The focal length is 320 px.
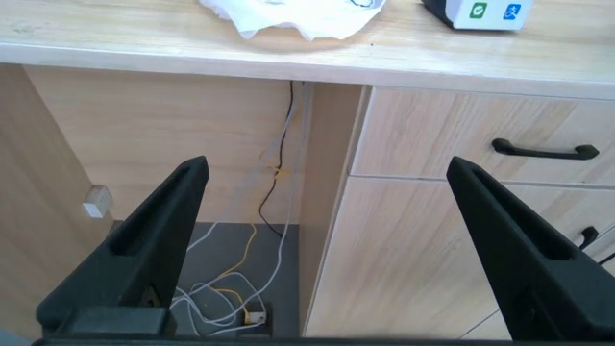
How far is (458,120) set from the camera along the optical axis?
1.105 ft

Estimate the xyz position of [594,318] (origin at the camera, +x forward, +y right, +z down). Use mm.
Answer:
(67, 60, 29)

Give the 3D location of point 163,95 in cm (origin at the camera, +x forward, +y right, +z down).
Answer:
(86.6, -39.2, -22.7)

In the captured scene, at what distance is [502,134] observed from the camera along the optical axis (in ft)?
1.15

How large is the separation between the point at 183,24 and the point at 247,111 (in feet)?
1.88

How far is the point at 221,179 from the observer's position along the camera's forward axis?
1.11m

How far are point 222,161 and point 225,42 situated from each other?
77.5 centimetres

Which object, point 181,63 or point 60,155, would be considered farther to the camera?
point 60,155

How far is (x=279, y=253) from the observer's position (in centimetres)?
121.9

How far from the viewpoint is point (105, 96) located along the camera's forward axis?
0.87 m

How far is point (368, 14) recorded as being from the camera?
14.26 inches

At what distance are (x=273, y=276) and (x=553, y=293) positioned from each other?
1.15 m

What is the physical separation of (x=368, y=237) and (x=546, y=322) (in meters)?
0.43

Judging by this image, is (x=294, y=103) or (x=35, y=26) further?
(x=294, y=103)

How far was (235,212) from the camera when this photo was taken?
1.25 meters

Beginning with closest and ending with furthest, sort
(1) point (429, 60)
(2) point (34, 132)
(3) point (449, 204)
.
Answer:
1. (1) point (429, 60)
2. (3) point (449, 204)
3. (2) point (34, 132)

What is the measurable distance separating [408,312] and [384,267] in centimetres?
24.8

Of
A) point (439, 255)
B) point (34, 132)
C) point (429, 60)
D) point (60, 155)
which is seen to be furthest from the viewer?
point (60, 155)

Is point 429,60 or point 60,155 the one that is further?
point 60,155

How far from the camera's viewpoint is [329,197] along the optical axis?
1.634ft

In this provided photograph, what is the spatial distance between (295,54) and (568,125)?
0.992ft

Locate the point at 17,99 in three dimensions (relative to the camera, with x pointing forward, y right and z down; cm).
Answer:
(80.2, -73.3, -20.1)

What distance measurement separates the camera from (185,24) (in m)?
0.33
